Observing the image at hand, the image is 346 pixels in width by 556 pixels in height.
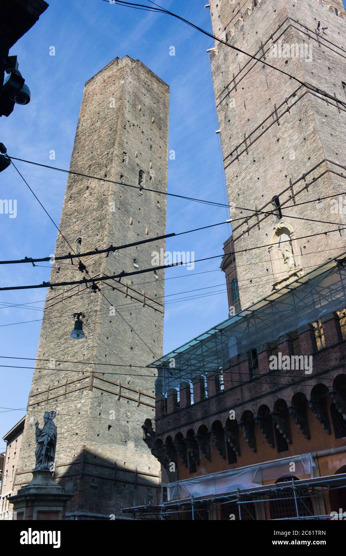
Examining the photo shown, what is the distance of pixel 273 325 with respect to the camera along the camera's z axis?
52.3 feet

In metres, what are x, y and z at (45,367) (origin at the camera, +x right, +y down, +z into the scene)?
(-6.80, 4.79, 26.39)

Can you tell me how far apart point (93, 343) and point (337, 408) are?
1415 centimetres

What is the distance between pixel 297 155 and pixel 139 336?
1270 cm

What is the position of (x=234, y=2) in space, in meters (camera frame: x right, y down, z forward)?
(3.67, -16.39, 29.45)

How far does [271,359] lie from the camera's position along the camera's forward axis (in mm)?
14688

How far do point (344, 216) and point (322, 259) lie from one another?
1705 millimetres

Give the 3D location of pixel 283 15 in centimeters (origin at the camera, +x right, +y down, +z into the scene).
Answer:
(532, -1272, 2394)

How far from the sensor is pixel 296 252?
19.2 m

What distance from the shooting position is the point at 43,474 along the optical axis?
1405cm

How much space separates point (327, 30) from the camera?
80.3 feet

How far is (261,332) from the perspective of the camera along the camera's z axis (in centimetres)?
1617

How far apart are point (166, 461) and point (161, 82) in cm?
3107

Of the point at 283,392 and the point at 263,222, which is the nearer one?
the point at 283,392

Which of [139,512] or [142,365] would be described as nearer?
[139,512]

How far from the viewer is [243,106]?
2552 cm

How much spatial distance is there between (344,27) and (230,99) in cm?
670

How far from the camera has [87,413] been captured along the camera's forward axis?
22375 millimetres

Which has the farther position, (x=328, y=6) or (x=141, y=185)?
(x=141, y=185)

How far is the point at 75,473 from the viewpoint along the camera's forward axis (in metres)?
21.4

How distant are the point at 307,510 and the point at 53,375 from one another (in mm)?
16948
